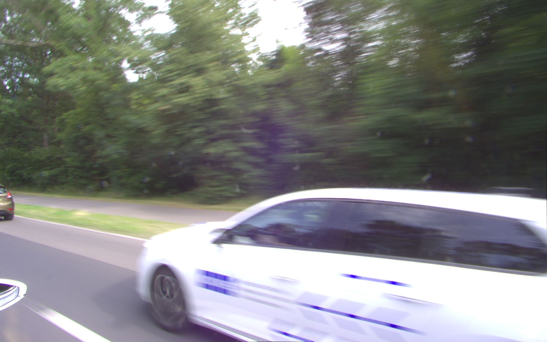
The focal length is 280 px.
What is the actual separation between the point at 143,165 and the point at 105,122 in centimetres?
459

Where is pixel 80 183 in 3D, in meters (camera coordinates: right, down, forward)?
(-18.12, 0.64, 26.24)

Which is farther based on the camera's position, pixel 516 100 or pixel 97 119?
pixel 97 119

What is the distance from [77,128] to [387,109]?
2571cm

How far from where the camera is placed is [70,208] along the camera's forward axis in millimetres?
14228

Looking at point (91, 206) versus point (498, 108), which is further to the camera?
point (91, 206)

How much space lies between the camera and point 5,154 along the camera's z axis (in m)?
41.5

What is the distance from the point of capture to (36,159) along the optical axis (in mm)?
30502

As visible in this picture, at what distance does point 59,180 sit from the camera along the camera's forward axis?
3305 centimetres

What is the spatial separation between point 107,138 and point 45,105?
54.1 feet

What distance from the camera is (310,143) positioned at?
1278cm

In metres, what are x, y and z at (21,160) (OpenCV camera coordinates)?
(-27.66, -1.65, 30.64)

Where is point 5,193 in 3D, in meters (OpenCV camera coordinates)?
(-9.67, 0.60, 10.08)

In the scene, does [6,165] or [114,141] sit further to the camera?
[6,165]

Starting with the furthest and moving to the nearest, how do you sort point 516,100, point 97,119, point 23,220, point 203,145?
point 97,119
point 203,145
point 23,220
point 516,100

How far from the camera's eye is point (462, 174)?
13.8 m

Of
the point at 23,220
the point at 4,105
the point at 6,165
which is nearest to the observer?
the point at 23,220

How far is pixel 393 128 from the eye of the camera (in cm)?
989

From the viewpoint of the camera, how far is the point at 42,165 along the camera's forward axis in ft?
102

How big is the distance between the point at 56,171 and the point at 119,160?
14360mm

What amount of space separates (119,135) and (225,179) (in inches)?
525

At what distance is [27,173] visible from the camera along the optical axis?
29760 mm

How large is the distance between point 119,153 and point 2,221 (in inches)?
333
